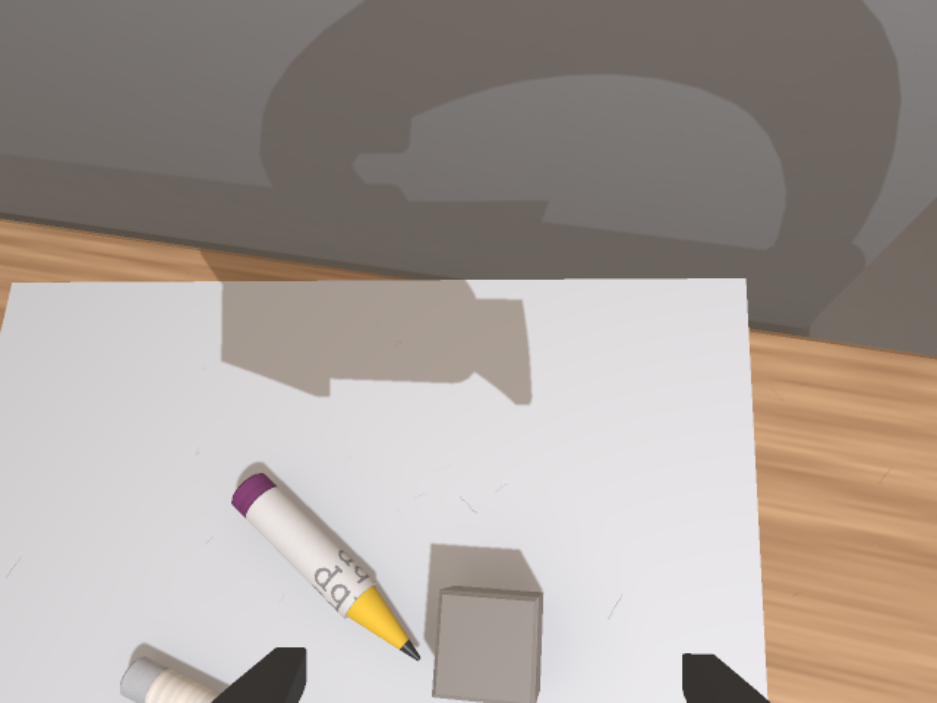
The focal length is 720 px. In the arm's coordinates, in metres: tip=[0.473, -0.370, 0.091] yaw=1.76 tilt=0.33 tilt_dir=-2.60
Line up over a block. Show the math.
Block: pixel (488, 645)
Going straight down, the gripper lands at: (536, 612)
Error right in the picture ≈ -0.016 m
Error up in the picture ≈ -0.010 m
Picture right, in the arm's axes = (cos(yaw), sin(yaw)) = (cos(1.76), sin(1.76)) = (-0.188, 0.982)
Picture up, in the arm's axes = (-sin(yaw), cos(yaw)) = (-0.982, -0.188)
Move = error right · picture right + error up · picture up = -0.016 · (-0.188, 0.982) + (-0.010) · (-0.982, -0.188) = (0.013, -0.014) m
New position = tip + move = (0.473, -0.370) + (0.013, -0.014) = (0.486, -0.384) m
Length of the move = √(0.013² + (-0.014)²) = 0.019 m
Lined up to begin with (within 0.02 m)? 0.019 < 0.02, so yes
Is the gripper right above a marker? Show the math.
Marker: pixel (318, 560)
Going straight down, the gripper lands at: (536, 612)
Error right in the picture ≈ -0.083 m
Error up in the picture ≈ 0.016 m
Picture right, in the arm's axes = (cos(yaw), sin(yaw)) = (cos(1.76), sin(1.76)) = (-0.188, 0.982)
Picture up, in the arm's axes = (-sin(yaw), cos(yaw)) = (-0.982, -0.188)
Move = error right · picture right + error up · picture up = -0.083 · (-0.188, 0.982) + 0.016 · (-0.982, -0.188) = (0.000, -0.085) m
New position = tip + move = (0.473, -0.370) + (0.000, -0.085) = (0.473, -0.455) m
Length of the move = √(0.000² + (-0.085)²) = 0.085 m
Lined up (within 0.02 m)? 0.085 ≥ 0.02, so no
